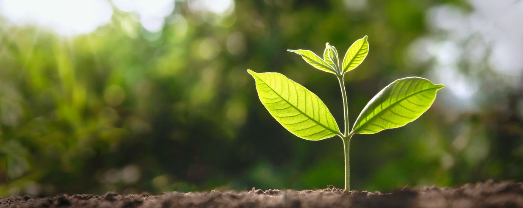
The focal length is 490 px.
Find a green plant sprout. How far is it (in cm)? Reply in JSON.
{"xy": [318, 114], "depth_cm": 29.5}
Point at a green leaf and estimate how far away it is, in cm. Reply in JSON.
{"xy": [396, 105], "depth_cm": 28.5}
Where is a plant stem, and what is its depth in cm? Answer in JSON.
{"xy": [345, 133], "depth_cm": 29.9}
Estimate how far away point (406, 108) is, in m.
0.28
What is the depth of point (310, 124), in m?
0.30
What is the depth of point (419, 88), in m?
0.28
